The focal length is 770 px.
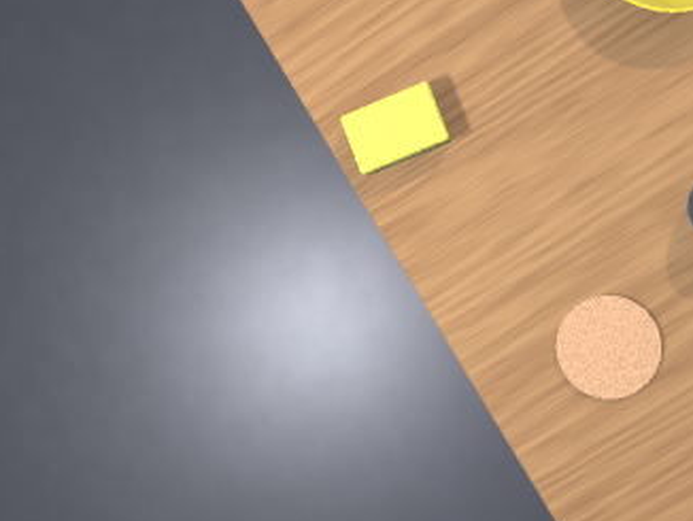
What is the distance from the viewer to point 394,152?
2.296 feet

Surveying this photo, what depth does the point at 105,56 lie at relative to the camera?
4.934 feet

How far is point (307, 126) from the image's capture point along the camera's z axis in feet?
4.608

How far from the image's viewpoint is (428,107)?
0.690m

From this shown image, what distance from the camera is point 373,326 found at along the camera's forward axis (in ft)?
4.545

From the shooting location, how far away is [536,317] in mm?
695

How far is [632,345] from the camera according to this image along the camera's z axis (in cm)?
66.8

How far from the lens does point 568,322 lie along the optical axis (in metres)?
0.683

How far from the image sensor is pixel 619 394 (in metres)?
0.673
